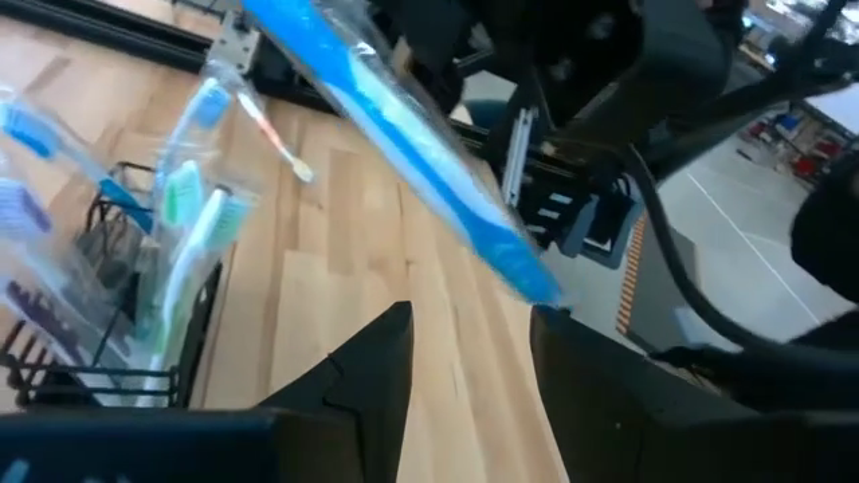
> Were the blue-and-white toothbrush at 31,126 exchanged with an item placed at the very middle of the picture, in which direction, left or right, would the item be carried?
Left
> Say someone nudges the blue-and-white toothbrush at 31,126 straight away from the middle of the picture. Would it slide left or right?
Left
